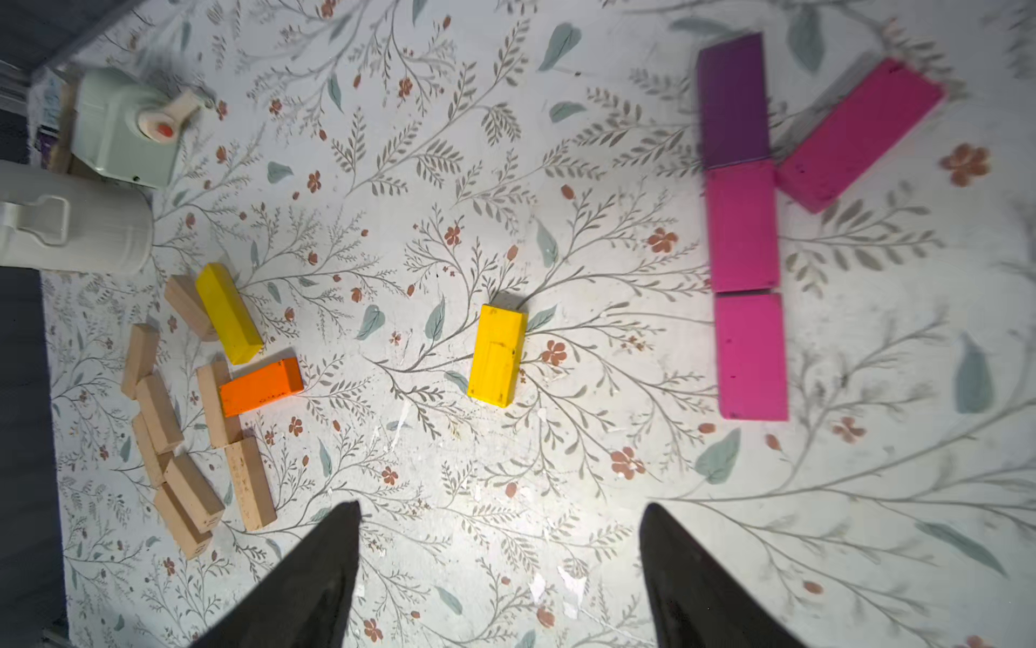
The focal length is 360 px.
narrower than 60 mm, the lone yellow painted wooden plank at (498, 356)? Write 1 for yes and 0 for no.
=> 1
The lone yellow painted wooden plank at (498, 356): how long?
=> Roughly 60 mm at its longest.
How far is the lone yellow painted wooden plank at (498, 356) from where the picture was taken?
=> Maybe 238 mm.
